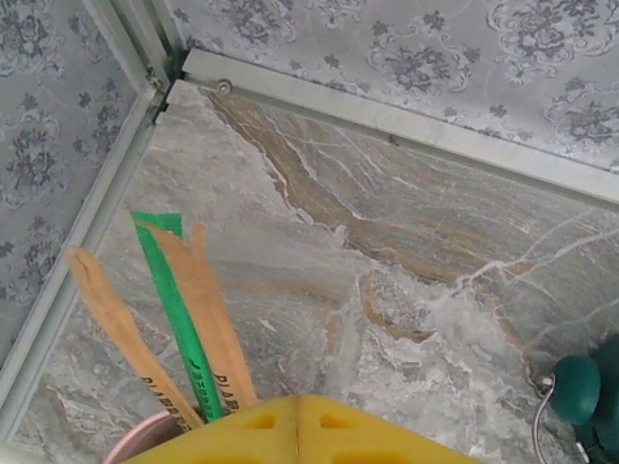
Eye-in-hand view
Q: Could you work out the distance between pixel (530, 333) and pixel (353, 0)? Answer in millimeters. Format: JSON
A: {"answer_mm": 225}
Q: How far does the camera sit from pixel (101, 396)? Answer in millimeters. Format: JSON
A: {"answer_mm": 309}
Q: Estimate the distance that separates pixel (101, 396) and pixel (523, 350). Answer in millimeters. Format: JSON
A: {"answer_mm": 259}
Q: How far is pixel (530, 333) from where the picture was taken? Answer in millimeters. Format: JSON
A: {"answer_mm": 317}
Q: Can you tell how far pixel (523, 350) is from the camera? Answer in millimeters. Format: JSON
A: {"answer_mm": 314}
